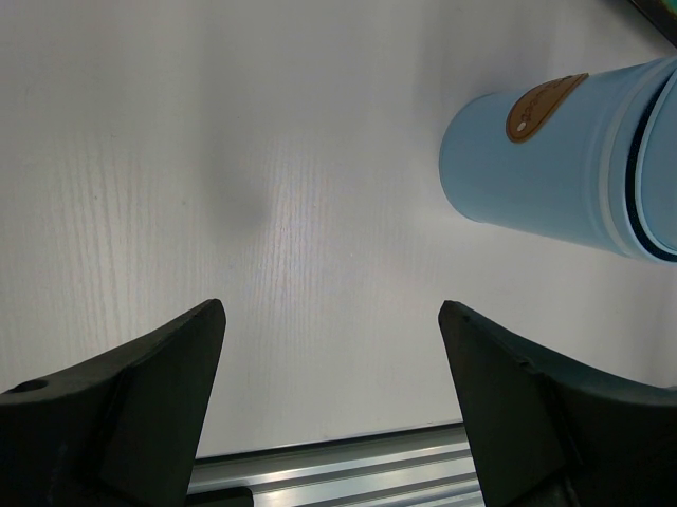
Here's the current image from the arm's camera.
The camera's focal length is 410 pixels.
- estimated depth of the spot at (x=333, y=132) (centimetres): 29
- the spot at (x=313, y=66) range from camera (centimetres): 28
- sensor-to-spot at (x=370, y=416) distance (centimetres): 36
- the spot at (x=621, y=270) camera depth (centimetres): 42
